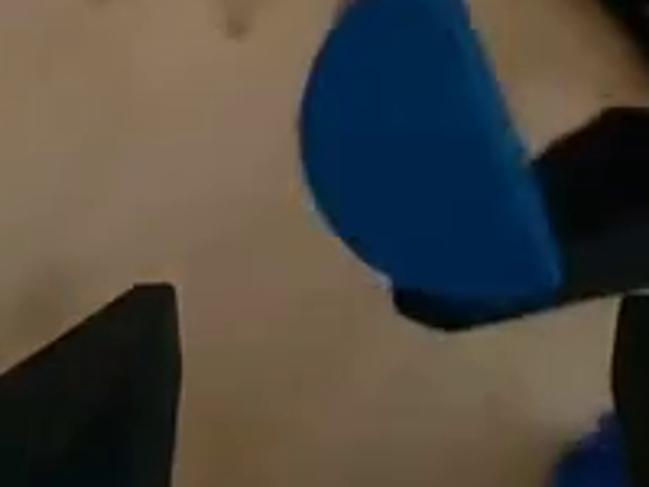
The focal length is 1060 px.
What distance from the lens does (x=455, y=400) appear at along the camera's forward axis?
0.445 m

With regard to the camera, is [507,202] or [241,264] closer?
[507,202]

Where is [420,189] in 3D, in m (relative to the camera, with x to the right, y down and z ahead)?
(0.010, -0.006, 0.116)

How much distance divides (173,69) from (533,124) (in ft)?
0.712

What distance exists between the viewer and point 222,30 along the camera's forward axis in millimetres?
423

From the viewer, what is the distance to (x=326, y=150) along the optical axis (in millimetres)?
116

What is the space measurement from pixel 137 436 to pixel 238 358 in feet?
0.958

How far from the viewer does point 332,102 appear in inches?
4.48

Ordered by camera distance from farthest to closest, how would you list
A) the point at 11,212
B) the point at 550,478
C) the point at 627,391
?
the point at 550,478 → the point at 11,212 → the point at 627,391

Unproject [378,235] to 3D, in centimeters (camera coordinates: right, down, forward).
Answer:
(0.6, -0.1, 11.9)

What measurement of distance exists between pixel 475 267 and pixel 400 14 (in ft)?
0.098

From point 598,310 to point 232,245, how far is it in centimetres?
22.2

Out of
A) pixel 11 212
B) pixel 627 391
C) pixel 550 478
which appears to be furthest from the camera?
pixel 550 478

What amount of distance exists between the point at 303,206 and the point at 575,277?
29.5 centimetres

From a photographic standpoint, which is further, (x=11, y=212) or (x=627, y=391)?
(x=11, y=212)

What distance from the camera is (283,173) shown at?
0.421 m

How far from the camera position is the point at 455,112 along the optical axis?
0.369 feet

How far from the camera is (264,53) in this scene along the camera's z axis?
0.434 metres

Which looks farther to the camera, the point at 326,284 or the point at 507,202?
the point at 326,284

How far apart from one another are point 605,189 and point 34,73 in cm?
25.9

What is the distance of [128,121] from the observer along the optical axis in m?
0.379

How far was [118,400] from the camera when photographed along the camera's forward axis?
0.271 ft

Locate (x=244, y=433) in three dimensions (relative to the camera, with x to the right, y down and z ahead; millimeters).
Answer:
(-28, 65, 372)
